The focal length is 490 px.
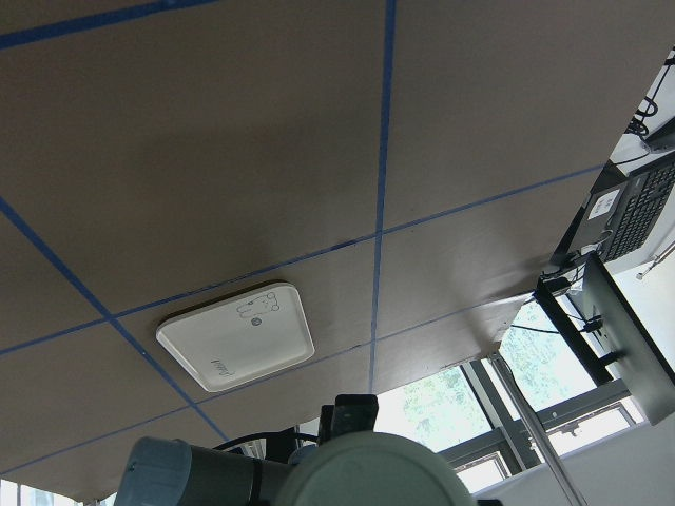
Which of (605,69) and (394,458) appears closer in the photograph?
(394,458)

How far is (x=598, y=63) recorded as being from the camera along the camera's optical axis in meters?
0.595

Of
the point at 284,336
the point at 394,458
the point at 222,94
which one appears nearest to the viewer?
the point at 394,458

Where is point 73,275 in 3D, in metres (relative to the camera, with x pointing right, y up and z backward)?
(-0.314, -0.025, -0.582)

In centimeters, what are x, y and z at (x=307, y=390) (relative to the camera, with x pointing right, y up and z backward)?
(-7.2, -32.5, -117.2)

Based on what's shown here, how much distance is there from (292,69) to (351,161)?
154 mm

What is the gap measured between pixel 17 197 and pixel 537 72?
0.574 metres

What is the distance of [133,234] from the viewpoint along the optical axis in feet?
1.843

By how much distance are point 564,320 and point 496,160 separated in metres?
0.687

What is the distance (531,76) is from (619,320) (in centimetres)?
65.6

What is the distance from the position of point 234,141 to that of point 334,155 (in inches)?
4.78

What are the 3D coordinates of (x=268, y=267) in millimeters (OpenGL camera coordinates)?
(-99, -18, -705)

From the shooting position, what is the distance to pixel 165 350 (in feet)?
2.603

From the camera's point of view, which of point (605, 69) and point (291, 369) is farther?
point (291, 369)

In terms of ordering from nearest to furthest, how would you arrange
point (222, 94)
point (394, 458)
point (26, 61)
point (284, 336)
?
point (394, 458)
point (26, 61)
point (222, 94)
point (284, 336)

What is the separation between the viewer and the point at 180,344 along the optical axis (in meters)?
0.784

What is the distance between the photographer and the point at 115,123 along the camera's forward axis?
1.451 ft

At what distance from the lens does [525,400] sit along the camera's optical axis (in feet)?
4.436

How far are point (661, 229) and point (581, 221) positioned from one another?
57.0 centimetres

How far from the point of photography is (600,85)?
632 millimetres

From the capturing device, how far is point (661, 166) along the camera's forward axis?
41.78 inches

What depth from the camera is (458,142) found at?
0.627m
